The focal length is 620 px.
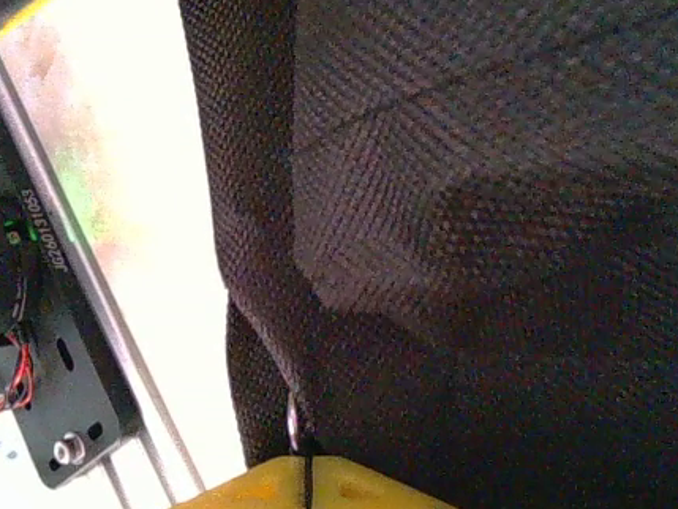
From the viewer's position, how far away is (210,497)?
77 mm

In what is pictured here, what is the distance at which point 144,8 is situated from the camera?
9.22 inches

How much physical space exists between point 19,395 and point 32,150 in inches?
4.49

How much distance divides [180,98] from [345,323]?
0.154 m

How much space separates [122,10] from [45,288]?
12.2cm

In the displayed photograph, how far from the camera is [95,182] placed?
0.256 meters

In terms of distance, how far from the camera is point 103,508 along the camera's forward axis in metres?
0.268

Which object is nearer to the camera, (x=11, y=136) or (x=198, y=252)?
(x=198, y=252)

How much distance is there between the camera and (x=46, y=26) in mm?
266

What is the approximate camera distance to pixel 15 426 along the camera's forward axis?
0.301 meters

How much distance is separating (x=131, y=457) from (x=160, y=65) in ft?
0.525

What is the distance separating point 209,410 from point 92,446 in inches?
2.56

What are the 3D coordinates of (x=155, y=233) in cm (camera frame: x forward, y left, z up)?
(23.9, 7.1, 0.8)

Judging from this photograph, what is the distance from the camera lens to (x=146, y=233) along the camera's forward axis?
242 mm

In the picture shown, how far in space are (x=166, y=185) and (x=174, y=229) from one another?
17 mm

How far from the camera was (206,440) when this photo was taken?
0.233 metres

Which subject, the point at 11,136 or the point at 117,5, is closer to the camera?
the point at 117,5

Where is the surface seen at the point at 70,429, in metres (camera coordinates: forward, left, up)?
(0.264, 0.117, -0.076)

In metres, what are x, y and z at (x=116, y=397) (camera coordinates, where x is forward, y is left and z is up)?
(0.250, 0.091, -0.059)

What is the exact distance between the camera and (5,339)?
0.276 meters

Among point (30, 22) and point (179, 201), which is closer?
point (179, 201)
